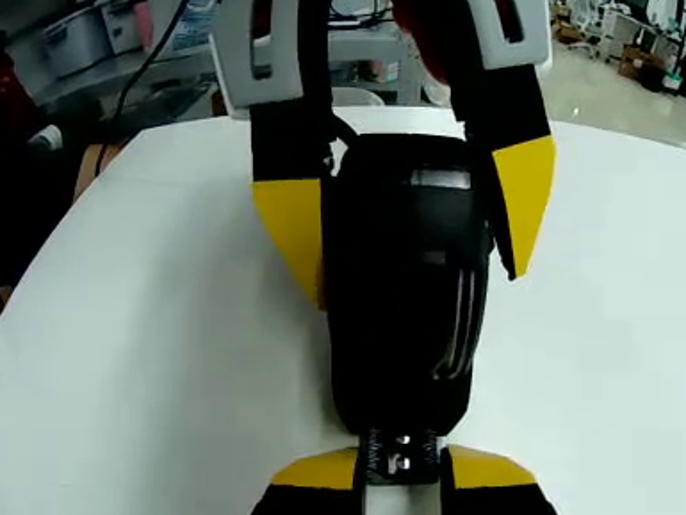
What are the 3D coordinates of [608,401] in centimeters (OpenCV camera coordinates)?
(11.0, 6.2, 12.3)

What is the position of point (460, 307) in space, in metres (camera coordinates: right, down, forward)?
(0.030, 0.013, 0.093)

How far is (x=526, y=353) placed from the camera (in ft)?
0.480

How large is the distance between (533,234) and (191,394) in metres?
0.150

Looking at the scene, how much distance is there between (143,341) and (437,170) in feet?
0.522

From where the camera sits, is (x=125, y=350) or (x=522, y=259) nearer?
(x=522, y=259)

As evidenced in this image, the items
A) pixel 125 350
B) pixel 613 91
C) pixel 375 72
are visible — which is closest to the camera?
pixel 125 350

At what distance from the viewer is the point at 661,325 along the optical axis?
144 mm

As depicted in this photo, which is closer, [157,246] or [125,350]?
[125,350]

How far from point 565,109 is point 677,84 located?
7.216 ft

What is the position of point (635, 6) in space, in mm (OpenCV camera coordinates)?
(3741, -3581, 3116)

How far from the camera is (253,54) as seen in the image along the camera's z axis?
0.098 m

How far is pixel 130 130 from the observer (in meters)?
1.070

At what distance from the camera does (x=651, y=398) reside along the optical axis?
11.9 centimetres

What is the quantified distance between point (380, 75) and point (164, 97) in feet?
3.071

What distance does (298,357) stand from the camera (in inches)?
6.20

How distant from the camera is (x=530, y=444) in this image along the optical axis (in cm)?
11.8

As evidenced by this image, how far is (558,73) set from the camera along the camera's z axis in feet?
9.144

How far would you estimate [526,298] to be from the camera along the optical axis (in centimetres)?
16.7

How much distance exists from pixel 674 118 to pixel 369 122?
3713 millimetres

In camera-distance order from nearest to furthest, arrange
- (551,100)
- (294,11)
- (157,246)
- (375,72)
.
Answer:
(294,11) → (157,246) → (375,72) → (551,100)

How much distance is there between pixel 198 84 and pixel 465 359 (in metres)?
1.614
